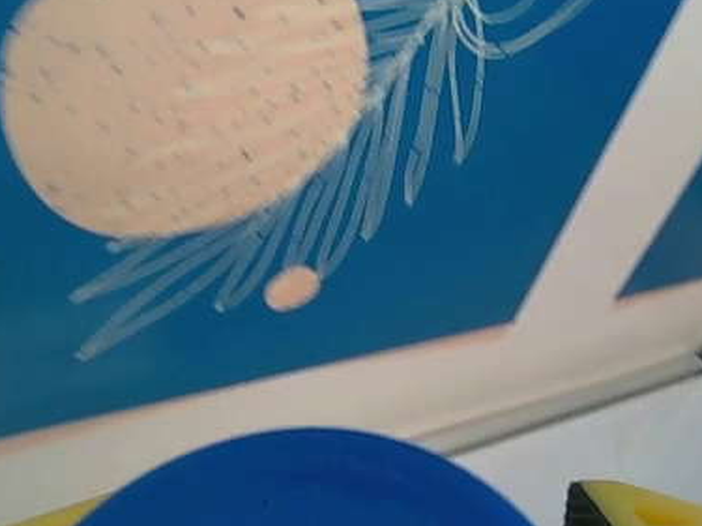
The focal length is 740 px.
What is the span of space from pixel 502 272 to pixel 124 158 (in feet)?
1.040

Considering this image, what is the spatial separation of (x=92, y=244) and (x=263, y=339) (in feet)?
0.485

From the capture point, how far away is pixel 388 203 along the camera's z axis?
1.479ft

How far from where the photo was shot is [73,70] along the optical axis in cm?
30.5

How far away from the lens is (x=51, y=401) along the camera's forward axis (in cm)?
43.3

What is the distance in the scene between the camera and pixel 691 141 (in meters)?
0.565

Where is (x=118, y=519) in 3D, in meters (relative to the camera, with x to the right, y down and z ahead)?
(-0.023, 0.025, 0.072)

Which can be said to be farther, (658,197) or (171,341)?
(658,197)

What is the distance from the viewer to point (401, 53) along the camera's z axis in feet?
1.236

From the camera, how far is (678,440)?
750 millimetres

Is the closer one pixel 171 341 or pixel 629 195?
pixel 171 341

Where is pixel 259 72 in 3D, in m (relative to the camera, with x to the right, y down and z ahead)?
(-0.043, -0.090, 0.346)

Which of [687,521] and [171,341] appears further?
[171,341]

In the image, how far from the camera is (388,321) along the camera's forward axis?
1.762ft

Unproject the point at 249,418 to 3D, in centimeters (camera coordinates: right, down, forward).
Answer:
(-7.3, 11.3, 54.0)

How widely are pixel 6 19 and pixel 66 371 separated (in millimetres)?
212

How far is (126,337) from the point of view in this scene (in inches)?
16.77

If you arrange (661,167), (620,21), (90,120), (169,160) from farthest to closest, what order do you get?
(661,167), (620,21), (169,160), (90,120)

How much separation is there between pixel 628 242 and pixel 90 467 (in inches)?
18.02

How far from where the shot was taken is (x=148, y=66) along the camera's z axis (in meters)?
0.319

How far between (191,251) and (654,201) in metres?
0.392

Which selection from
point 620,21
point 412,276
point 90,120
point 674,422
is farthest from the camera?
point 674,422

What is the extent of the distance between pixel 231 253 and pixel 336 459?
1.149ft
